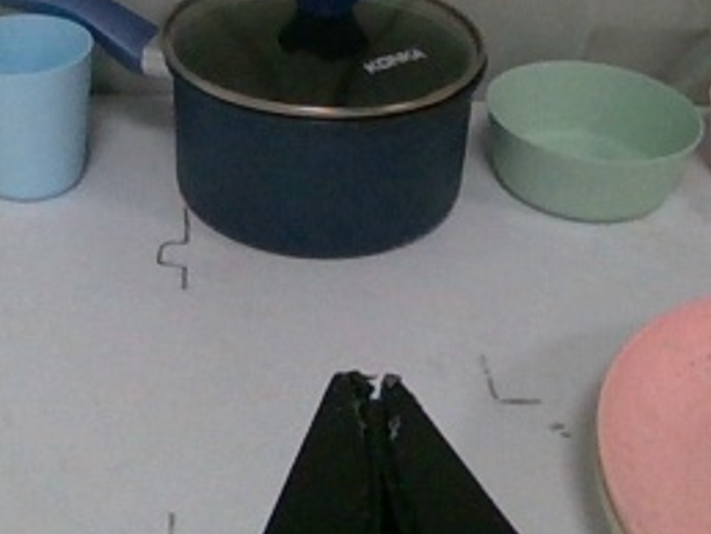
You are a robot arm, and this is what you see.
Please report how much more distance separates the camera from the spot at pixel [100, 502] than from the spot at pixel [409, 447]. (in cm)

34.2cm

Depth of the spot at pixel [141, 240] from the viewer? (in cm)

57.3cm

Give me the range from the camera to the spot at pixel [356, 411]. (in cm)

9.4cm

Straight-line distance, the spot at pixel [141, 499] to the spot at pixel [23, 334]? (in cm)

11.8cm

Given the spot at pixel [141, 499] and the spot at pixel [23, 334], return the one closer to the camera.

The spot at pixel [141, 499]

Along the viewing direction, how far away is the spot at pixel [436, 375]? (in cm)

50.6cm

